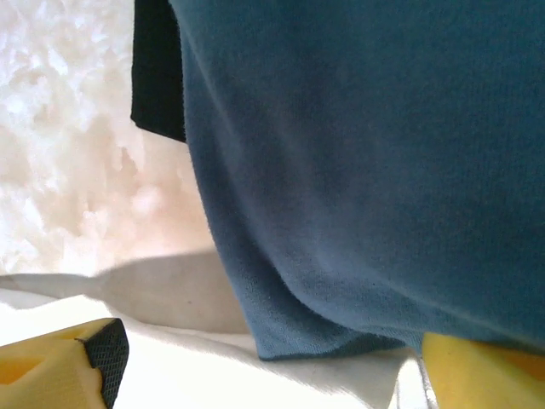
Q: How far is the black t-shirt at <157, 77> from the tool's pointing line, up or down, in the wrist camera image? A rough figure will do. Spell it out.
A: six centimetres up
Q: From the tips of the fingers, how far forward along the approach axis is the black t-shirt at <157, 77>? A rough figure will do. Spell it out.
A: seven centimetres
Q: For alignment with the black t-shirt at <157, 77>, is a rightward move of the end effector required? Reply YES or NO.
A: NO
